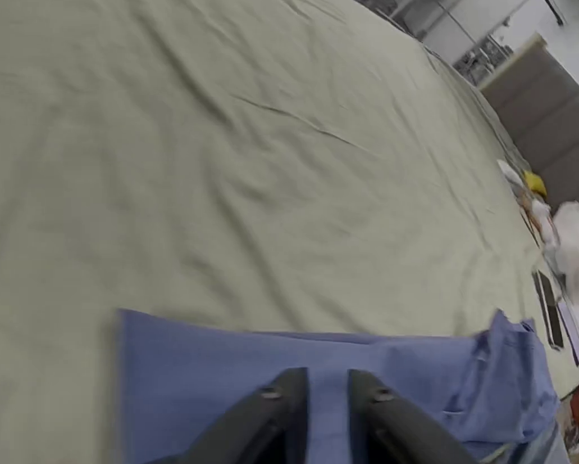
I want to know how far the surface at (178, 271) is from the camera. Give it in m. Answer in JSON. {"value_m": 0.19}
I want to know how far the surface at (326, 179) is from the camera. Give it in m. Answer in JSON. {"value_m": 0.31}
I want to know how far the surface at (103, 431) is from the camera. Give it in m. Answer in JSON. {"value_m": 0.12}
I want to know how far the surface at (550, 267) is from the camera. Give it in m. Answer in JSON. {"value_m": 0.59}
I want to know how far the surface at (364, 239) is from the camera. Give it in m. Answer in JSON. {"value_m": 0.29}
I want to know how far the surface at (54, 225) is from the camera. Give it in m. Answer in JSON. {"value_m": 0.16}
